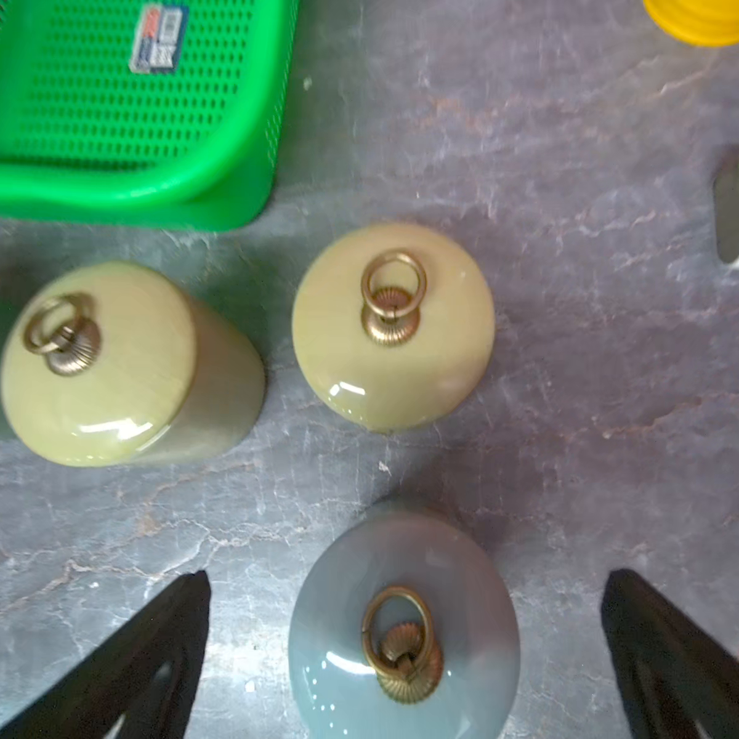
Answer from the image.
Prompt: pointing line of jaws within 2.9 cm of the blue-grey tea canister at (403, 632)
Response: No

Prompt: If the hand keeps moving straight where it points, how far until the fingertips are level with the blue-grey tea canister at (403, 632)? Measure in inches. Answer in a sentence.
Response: In the gripper's forward direction, the gap from the tips to the blue-grey tea canister at (403, 632) measures 0.8 in.

